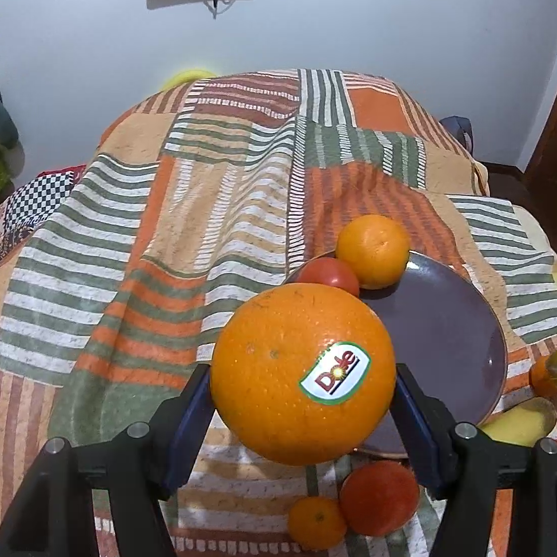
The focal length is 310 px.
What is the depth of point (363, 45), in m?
0.997
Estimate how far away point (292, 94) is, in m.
0.487
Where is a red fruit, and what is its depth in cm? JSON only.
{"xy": [379, 496], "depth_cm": 12.9}
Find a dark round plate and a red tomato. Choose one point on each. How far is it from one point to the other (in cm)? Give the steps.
Dark round plate: pixel (443, 329), depth: about 23.9 cm
Red tomato: pixel (332, 272), depth: about 22.1 cm
Gap across the image: about 10.7 cm
Depth gap = 23.9 - 22.1 = 1.8 cm
Distance = sqrt(gap across the image^2 + depth gap^2) = sqrt(10.7^2 + 1.8^2) = 10.9 cm
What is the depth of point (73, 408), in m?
0.155
